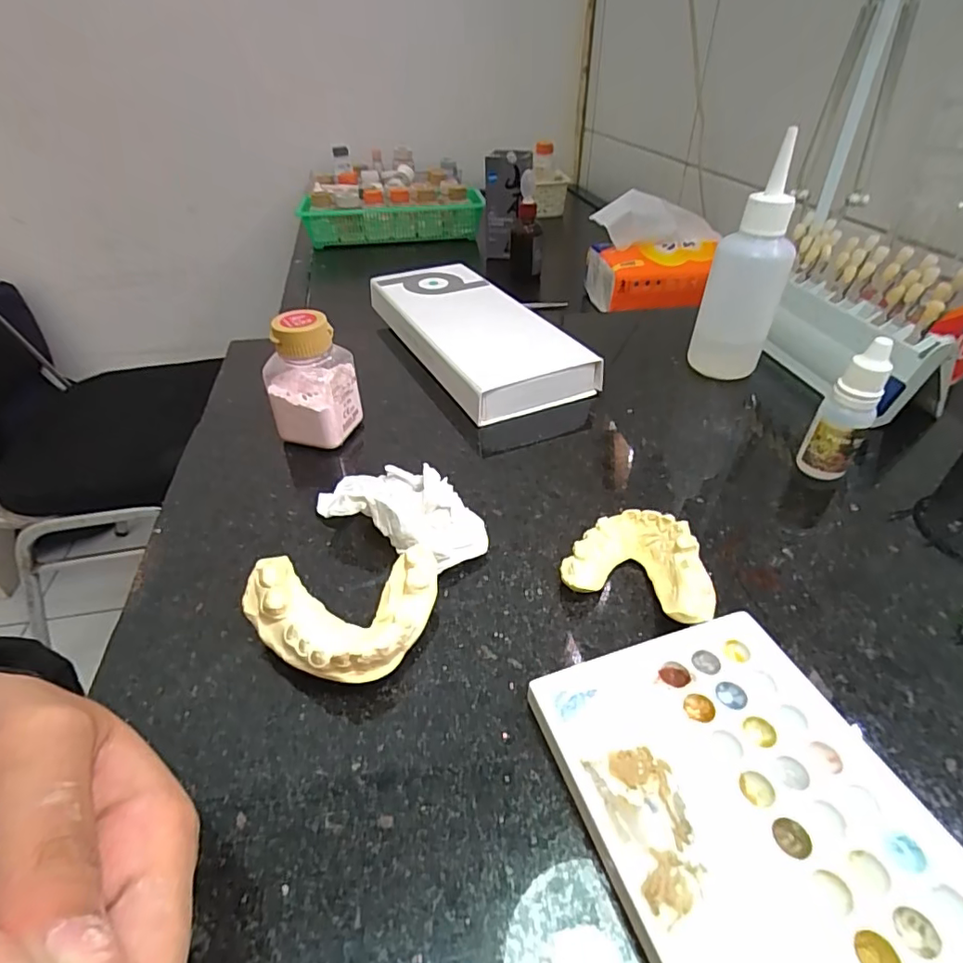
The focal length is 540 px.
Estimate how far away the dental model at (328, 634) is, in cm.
20.9
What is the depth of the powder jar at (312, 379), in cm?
31.2
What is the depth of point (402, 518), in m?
0.248
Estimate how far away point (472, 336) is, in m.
0.399
